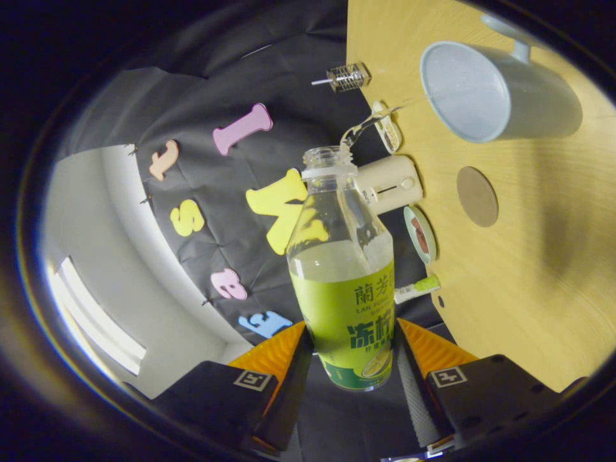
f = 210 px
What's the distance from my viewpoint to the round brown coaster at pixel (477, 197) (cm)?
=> Estimated at 25.3 cm.
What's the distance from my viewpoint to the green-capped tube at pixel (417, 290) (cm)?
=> Estimated at 60.4 cm.
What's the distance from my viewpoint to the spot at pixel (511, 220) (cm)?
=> Estimated at 17.4 cm.
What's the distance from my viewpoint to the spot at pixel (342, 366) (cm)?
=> Estimated at 10.6 cm.
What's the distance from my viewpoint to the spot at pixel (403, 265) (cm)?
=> Estimated at 84.4 cm.
